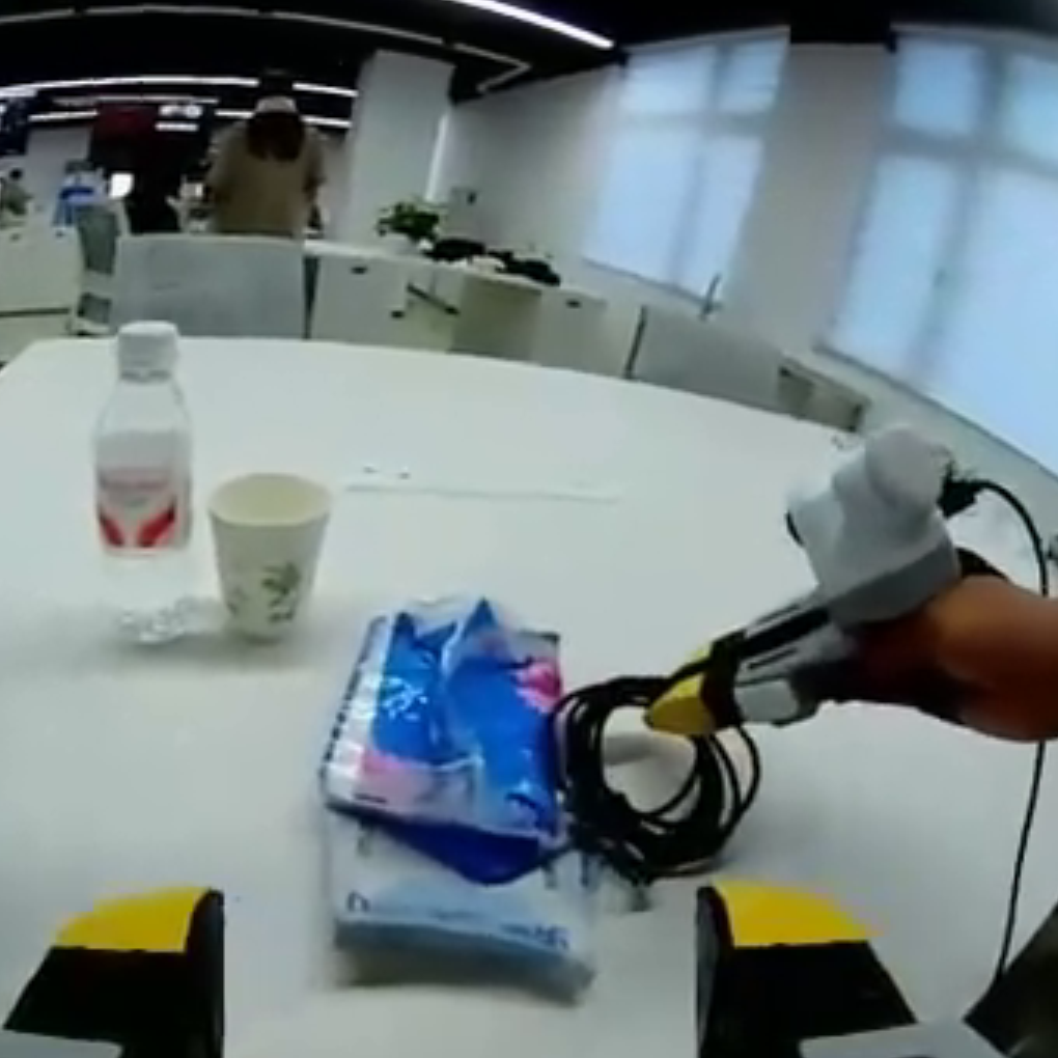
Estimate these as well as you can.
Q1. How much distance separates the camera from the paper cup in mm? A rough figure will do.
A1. about 334 millimetres

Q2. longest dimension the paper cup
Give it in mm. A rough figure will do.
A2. about 95 millimetres

